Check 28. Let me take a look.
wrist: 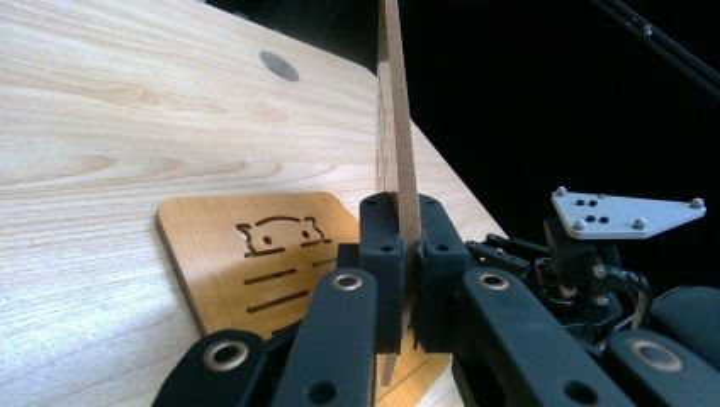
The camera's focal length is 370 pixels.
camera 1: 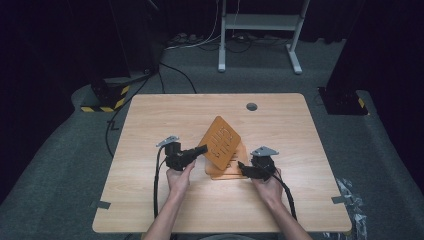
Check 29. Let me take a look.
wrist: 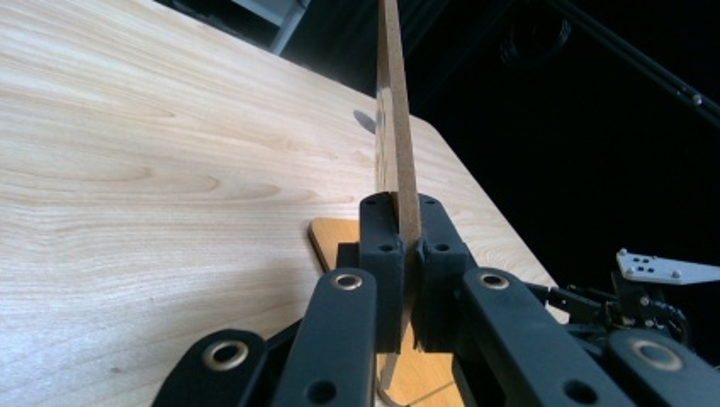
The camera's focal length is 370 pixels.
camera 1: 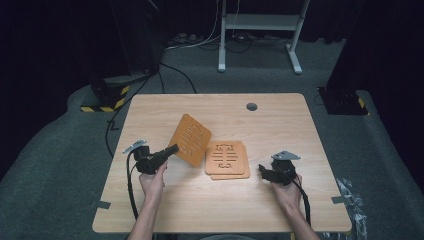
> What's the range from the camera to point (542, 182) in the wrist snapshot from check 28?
101.2 cm
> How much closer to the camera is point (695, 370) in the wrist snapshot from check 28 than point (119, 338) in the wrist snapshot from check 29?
10.1 cm
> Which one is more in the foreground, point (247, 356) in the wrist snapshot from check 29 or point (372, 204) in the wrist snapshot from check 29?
point (247, 356) in the wrist snapshot from check 29
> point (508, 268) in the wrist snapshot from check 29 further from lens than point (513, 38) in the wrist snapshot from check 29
no
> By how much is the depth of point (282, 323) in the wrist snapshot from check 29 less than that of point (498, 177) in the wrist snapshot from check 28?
88.4 cm
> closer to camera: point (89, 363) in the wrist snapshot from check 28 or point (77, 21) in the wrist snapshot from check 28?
point (89, 363) in the wrist snapshot from check 28
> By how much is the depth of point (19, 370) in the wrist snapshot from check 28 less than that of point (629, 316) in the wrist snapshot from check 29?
19.8 cm
